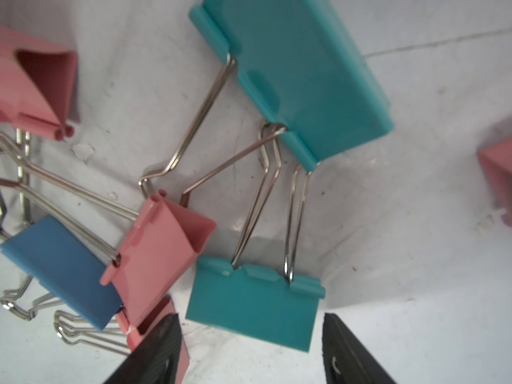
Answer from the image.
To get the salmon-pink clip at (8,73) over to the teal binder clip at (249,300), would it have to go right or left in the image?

right

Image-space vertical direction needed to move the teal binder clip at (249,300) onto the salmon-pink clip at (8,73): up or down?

up

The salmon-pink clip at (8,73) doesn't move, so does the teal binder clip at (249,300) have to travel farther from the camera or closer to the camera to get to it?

closer

